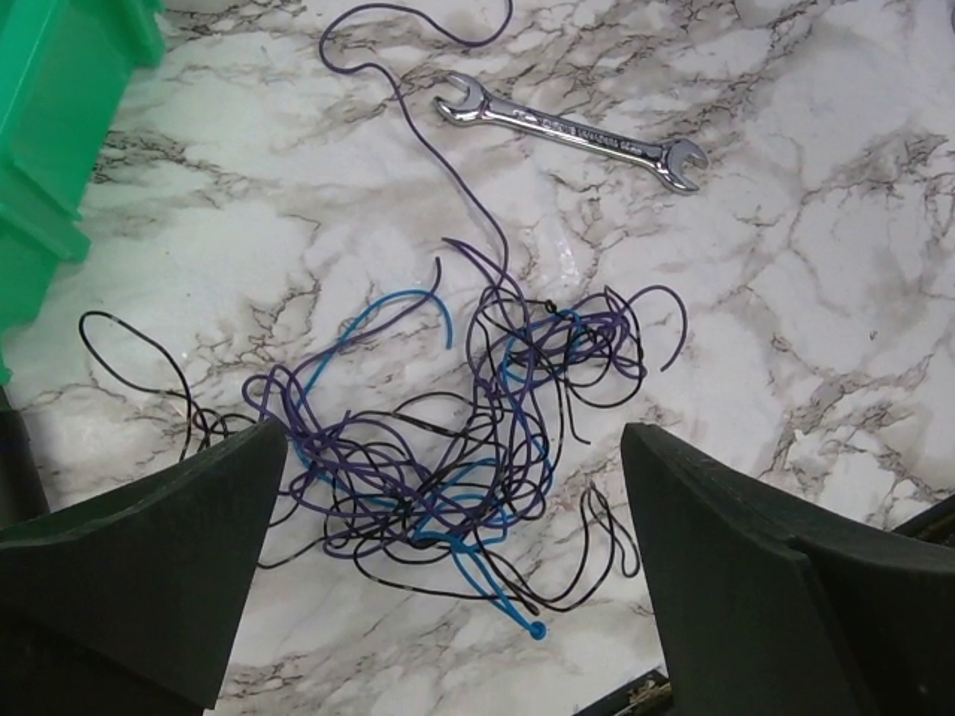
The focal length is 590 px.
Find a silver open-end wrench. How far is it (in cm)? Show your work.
Location: (575, 136)
Opposite edges: (462, 98), (684, 167)
Span in the image = √((684 - 462)² + (167 - 98)²) = 232 px
Real span ≈ 12.4 cm
Depth = focal length × real span / span in the image = 590 × 12.4 / 232 = 31.5 cm
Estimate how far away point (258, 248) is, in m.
0.25
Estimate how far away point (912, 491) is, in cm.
33.8
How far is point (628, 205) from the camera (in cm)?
30.5
